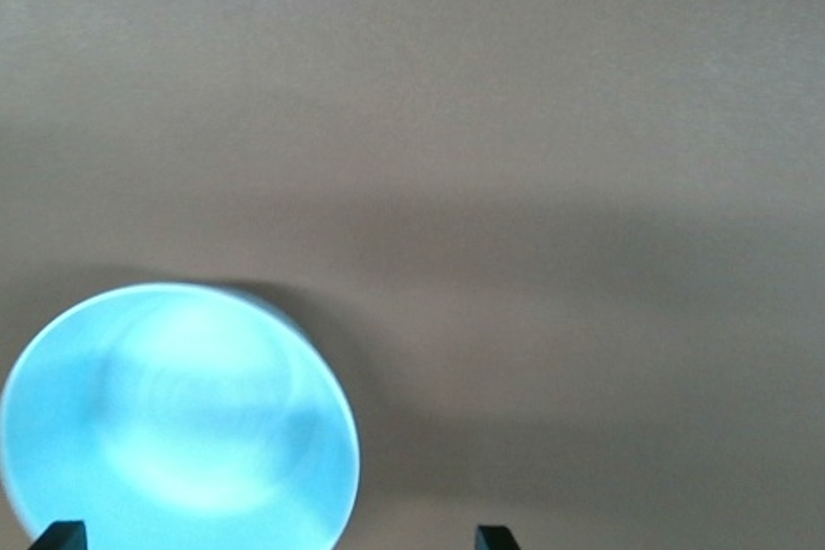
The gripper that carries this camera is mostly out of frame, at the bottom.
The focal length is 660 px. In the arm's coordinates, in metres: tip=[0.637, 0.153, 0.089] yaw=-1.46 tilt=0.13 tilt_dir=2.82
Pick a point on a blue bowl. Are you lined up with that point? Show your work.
Blue bowl: at (173, 417)
Going straight down, the gripper lands at: (312, 405)
Gap right in the picture ≈ -0.054 m
Gap up in the picture ≈ -0.007 m
Picture right, in the arm's axes = (cos(yaw), sin(yaw)) = (cos(-1.46), sin(-1.46)) = (0.111, -0.994)
Picture up, in the arm's axes = (-sin(yaw), cos(yaw)) = (0.994, 0.111)
Move = gap right × picture right + gap up × picture up = -0.054 × (0.111, -0.994) + (-0.007) × (0.994, 0.111) = (-0.013, 0.053) m
Target = tip + move = (0.637, 0.153) + (-0.013, 0.053) = (0.624, 0.206) m
Distance to move = √((-0.013)² + 0.053²) = 0.055 m
Lined up (within 0.02 m)? 0.055 ≥ 0.02, so no
